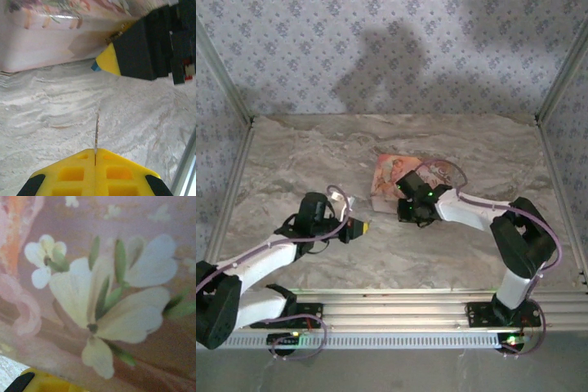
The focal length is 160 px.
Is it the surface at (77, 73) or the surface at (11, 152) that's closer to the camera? The surface at (11, 152).
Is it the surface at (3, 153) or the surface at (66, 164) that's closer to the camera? The surface at (66, 164).
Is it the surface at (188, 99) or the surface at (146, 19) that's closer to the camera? The surface at (146, 19).
